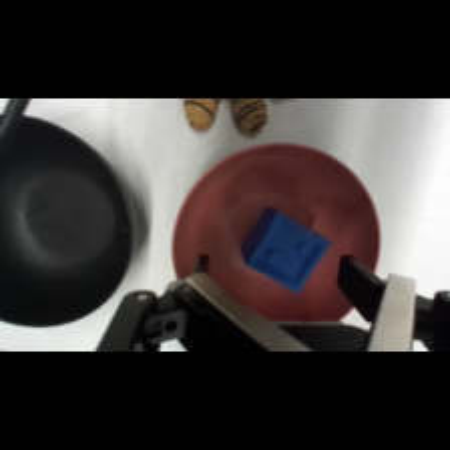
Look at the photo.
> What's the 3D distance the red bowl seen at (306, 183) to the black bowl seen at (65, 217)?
I'd say 0.244 meters.
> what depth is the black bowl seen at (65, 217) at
About 0.249 meters from the camera.
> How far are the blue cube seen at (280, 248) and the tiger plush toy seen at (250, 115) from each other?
About 0.117 meters.
